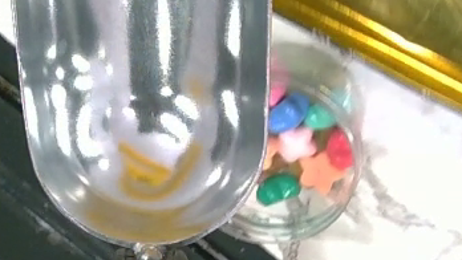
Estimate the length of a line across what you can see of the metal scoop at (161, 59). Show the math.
Actual size ≈ 5.8 cm
Edges: (17, 59), (268, 59)
Size in the image = 268 − 17 = 251 px
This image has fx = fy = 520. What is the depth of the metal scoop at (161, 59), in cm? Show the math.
Depth = focal length × actual size ÷ size in the image = 520 × 5.8 ÷ 251 = 12.0 cm
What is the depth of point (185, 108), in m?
0.124
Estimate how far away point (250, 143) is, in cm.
12.5
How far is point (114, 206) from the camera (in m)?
0.130
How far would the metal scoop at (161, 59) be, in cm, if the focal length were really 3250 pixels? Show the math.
Depth = focal length × actual size ÷ size in the image = 3250 × 5.8 ÷ 251 = 75.1 cm
